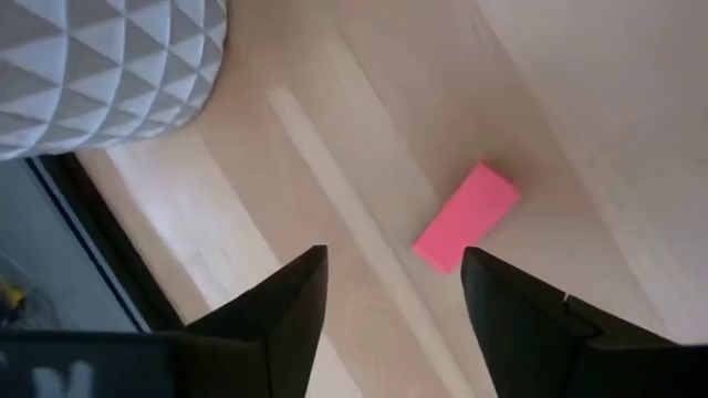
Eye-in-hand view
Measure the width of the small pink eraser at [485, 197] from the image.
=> 0.8 inches
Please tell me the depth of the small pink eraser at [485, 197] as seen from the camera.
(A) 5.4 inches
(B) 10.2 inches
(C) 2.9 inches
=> A
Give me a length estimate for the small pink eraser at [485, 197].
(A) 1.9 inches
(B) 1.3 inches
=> A
